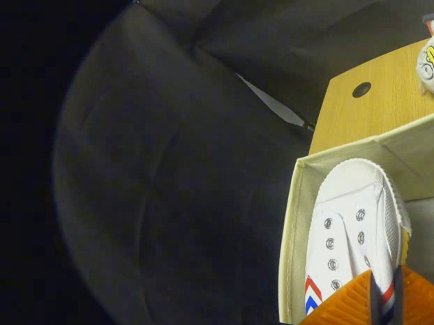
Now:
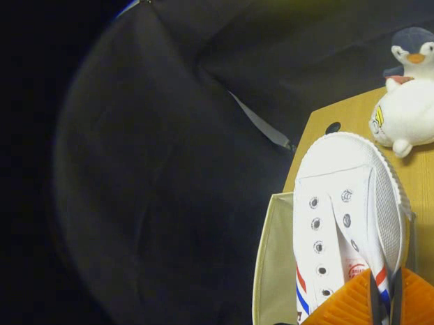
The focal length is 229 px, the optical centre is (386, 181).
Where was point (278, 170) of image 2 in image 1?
[294, 150]
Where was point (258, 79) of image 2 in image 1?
[264, 50]
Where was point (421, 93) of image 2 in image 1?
out of view
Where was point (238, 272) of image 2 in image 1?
[259, 274]
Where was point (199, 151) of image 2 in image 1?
[200, 137]
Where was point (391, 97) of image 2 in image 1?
out of view
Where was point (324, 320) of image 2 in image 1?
on the gripper
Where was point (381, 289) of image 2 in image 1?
on the gripper
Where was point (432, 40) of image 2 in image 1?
out of view
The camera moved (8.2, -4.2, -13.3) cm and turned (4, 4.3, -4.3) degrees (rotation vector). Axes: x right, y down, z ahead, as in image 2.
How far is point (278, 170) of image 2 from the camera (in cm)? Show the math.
In image 1: (294, 150)
Lens distortion: too large to triangulate
Depth: about 101.0 cm
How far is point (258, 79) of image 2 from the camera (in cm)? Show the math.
In image 1: (264, 50)
Lens distortion: too large to triangulate
Depth: about 72.0 cm
